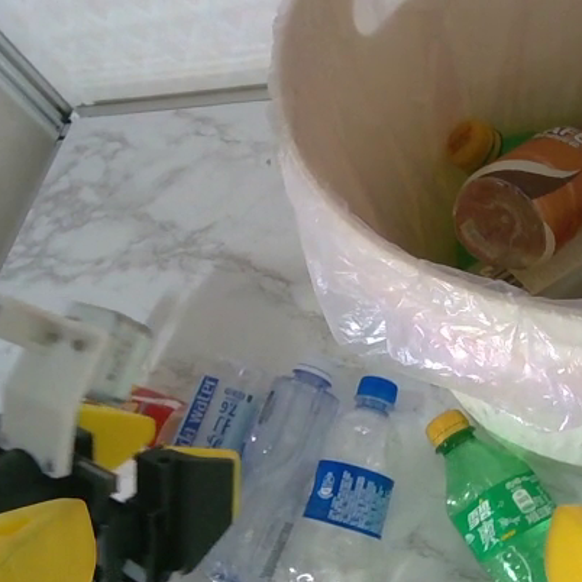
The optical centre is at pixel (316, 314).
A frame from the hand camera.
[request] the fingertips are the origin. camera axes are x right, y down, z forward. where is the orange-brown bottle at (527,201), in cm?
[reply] (10.4, -9.2, 18.9)
